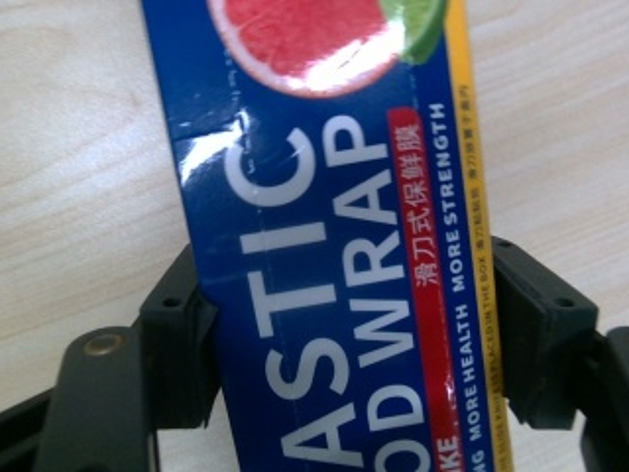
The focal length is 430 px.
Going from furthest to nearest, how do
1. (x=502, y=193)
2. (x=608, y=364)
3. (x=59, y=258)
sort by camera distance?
(x=502, y=193) → (x=59, y=258) → (x=608, y=364)

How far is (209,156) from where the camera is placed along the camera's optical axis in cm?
7.1

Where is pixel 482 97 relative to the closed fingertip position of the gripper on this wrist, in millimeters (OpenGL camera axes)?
(43, 49, -15)

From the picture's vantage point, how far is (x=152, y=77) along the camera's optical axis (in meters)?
0.112

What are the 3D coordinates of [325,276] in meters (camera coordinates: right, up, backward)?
(0.002, -0.007, -0.075)

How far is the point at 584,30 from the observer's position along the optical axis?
13.1 centimetres

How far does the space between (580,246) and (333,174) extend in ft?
0.360

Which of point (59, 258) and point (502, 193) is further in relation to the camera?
point (502, 193)

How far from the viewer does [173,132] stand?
6.9 centimetres

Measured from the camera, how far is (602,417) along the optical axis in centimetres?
6.6

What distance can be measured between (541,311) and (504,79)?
0.278 ft

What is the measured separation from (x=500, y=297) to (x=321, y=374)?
0.038 m

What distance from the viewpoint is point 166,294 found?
75 millimetres

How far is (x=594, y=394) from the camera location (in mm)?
68

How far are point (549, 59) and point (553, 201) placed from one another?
4.3 centimetres

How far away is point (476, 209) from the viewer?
77mm

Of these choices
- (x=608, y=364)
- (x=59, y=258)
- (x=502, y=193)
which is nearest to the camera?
(x=608, y=364)

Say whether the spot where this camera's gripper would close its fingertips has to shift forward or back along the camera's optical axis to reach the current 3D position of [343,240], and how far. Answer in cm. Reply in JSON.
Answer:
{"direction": "back", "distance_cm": 3.9}

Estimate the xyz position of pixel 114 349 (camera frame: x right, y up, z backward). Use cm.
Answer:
(-3.1, -1.7, -6.5)

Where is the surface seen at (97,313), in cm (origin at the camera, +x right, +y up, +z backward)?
(-6.1, -2.2, -11.7)

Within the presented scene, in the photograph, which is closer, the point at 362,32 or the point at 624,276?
the point at 362,32

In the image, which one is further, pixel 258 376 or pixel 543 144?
pixel 543 144

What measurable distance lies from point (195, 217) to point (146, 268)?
5.4 cm

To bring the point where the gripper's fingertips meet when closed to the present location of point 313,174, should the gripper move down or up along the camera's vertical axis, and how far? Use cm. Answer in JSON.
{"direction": "up", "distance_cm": 1.8}

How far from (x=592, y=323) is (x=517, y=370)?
0.015m

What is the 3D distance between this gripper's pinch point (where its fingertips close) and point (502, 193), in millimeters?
59

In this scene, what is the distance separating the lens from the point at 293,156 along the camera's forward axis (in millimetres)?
72
